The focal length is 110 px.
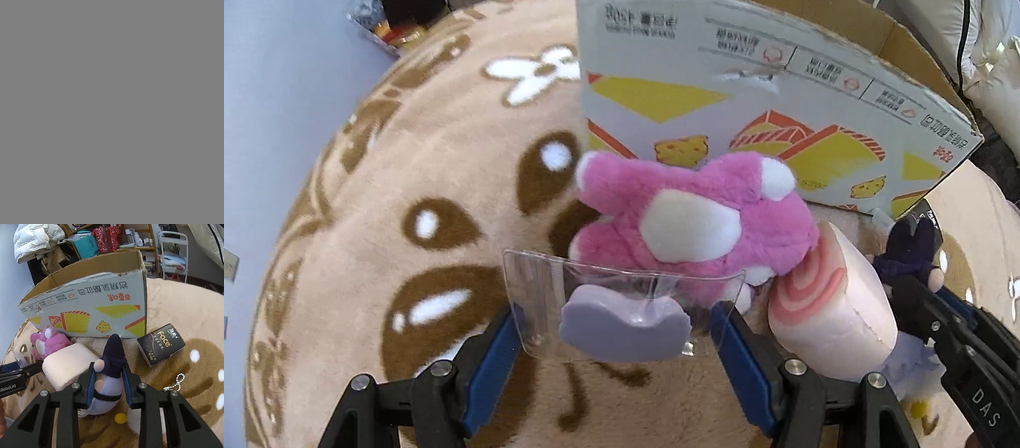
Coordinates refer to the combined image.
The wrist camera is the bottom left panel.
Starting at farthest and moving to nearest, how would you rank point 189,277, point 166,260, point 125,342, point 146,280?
point 189,277 → point 166,260 → point 125,342 → point 146,280

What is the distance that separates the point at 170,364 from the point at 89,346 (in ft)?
0.466

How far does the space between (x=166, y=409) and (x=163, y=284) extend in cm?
30.4

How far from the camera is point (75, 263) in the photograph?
20.1 centimetres

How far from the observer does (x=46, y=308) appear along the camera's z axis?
14.2 centimetres

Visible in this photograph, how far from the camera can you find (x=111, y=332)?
0.171m

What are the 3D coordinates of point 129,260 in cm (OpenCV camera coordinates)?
(3.7, -15.8, 17.8)

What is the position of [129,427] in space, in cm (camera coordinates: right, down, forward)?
(2.4, 12.5, 10.3)

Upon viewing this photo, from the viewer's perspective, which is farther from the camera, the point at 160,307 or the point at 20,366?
the point at 160,307

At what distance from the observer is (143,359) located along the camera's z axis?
15.4 cm

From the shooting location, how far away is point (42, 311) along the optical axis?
0.498 feet

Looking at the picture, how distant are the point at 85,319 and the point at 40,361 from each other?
16.3cm

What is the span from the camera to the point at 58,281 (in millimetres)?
247

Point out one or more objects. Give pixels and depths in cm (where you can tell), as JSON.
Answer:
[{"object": "hooded gnome plush", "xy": [109, 370], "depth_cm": 10.3}, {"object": "bead chain", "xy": [177, 382]}]

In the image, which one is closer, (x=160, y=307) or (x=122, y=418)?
(x=122, y=418)

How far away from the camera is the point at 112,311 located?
132 mm

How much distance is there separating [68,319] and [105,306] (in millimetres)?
72

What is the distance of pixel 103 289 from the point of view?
4.15 inches
